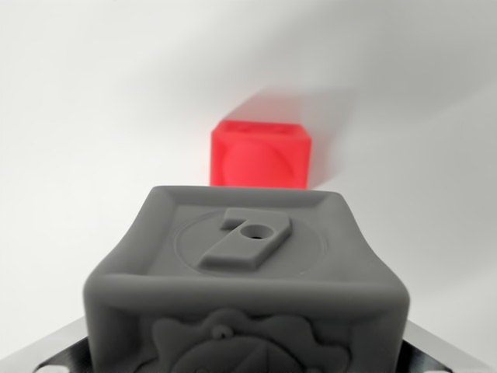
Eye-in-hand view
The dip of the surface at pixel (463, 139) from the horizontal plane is 0°.
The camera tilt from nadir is 17°.
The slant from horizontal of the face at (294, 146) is 7°.
